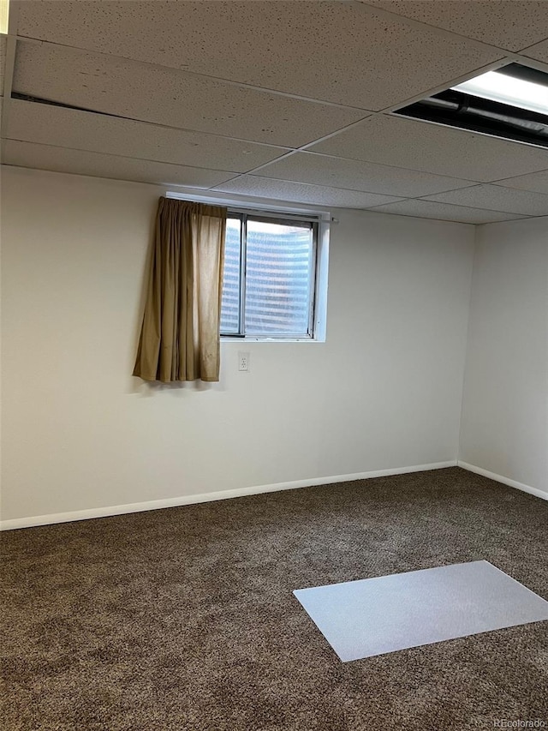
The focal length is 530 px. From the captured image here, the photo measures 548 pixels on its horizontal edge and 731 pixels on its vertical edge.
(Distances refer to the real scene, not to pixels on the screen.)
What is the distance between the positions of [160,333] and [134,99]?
6.10 feet

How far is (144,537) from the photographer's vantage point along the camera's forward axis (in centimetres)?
334

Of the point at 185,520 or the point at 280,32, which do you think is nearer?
the point at 280,32

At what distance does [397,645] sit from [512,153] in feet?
7.38

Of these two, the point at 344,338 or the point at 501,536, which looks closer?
the point at 501,536

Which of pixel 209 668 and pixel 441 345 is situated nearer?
pixel 209 668

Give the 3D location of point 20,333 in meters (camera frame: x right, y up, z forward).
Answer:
(-1.57, 0.20, 3.31)

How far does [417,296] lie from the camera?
4.61 metres

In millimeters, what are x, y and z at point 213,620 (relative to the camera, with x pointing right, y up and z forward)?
(-285, -1203, 2520)

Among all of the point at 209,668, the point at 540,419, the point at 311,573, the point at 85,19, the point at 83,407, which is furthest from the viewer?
the point at 540,419

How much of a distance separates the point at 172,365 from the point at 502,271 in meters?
2.91

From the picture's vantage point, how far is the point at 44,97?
6.27 feet

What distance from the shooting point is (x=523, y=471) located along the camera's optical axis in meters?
4.44

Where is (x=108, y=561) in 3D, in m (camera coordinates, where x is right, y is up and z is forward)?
(-0.94, -1.11, 3.03)

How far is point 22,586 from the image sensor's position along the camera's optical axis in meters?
2.74

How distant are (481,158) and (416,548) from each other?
2270mm

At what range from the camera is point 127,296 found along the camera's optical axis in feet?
11.7

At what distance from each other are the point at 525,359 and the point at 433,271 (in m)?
1.06

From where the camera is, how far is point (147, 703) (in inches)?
78.9

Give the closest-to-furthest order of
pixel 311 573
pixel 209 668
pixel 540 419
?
pixel 209 668, pixel 311 573, pixel 540 419

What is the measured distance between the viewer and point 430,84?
169cm

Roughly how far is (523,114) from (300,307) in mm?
2396

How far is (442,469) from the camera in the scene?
493 cm
